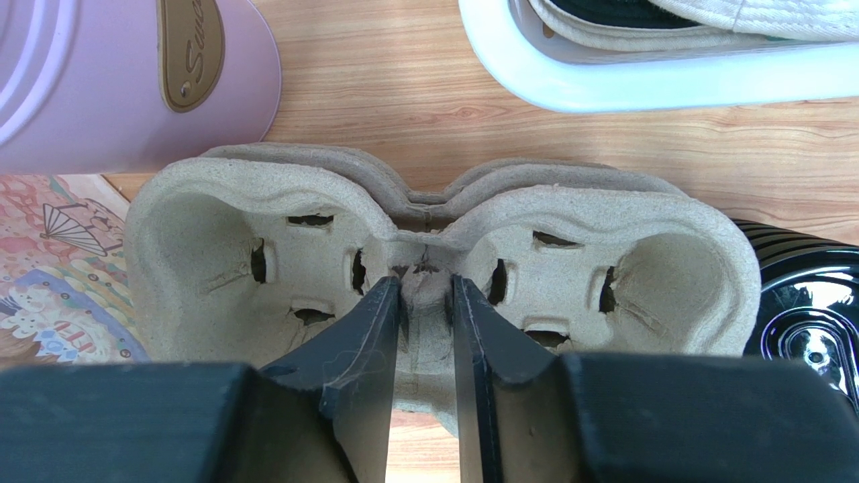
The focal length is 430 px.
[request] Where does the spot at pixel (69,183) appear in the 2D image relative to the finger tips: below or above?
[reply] above
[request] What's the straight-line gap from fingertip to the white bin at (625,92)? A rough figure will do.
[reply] 3 inches
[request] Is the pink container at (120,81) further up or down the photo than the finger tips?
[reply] up
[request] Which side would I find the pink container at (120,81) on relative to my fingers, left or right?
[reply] left
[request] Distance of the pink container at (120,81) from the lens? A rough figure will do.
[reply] 5 inches
